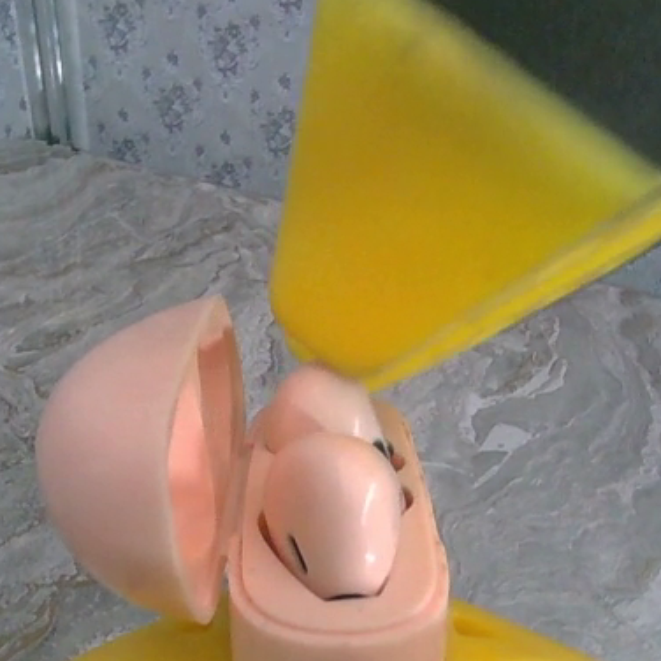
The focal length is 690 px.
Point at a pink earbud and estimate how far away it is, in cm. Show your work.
Pixel: (334, 493)
Edge pixels: (333, 433), (333, 598)
Size in the image = 598 − 433 = 165 px
Real size ≈ 1.4 cm
Distance = focal length × real size / size in the image = 690 × 1.4 / 165 = 5.9 cm
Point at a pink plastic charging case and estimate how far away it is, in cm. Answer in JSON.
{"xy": [150, 463], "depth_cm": 5.3}
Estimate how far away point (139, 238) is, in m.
0.532
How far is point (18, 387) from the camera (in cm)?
38.1
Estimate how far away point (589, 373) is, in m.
0.455
